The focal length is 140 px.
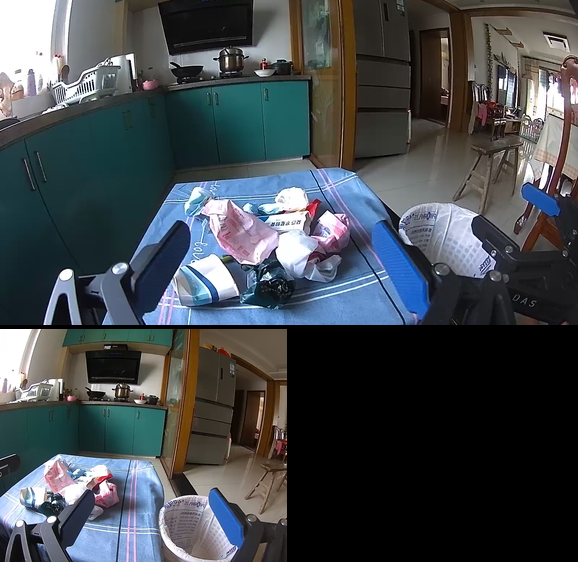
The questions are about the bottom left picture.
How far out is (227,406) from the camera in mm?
1777

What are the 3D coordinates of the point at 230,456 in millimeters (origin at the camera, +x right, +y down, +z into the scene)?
(1978, 222, 2649)

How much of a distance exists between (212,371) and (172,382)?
65.0 cm

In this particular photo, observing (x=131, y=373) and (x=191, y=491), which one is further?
(x=131, y=373)

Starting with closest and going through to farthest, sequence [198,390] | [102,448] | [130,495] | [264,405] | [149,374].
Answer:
1. [130,495]
2. [198,390]
3. [102,448]
4. [149,374]
5. [264,405]

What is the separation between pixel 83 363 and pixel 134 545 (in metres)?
2.76

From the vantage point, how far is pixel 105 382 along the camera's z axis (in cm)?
214.9

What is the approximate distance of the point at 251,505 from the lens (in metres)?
1.01

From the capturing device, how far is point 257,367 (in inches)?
87.72

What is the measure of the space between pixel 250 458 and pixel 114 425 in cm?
316.2

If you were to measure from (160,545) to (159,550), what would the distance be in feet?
0.05

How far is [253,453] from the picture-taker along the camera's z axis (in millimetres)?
3140

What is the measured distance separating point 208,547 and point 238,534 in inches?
20.22

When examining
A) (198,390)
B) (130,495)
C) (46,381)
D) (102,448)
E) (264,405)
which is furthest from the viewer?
(264,405)

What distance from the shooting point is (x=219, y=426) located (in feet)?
6.06

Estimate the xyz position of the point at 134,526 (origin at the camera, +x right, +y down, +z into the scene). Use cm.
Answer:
(-2.3, 19.2, 28.3)

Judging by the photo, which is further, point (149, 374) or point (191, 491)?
point (149, 374)

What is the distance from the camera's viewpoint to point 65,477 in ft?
1.13

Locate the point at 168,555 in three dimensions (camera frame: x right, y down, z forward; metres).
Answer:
(0.053, 0.252, 0.235)

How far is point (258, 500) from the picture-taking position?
1.06 metres

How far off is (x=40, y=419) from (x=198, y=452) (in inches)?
80.65

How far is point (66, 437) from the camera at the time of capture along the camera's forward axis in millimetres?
1526
